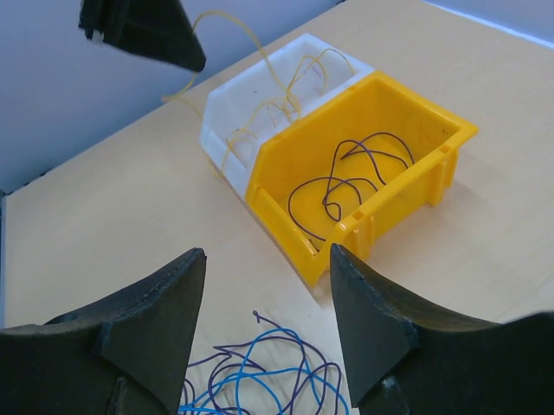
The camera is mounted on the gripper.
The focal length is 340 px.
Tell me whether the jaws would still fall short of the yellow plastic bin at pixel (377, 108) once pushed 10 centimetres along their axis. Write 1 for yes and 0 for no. 1
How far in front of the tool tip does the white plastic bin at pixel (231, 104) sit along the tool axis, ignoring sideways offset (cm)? 26.8 centimetres
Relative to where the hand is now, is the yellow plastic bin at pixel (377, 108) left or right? Right
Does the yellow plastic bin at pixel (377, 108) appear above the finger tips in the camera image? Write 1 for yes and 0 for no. 1
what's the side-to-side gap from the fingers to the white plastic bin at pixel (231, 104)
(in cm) Left: 4.8 centimetres
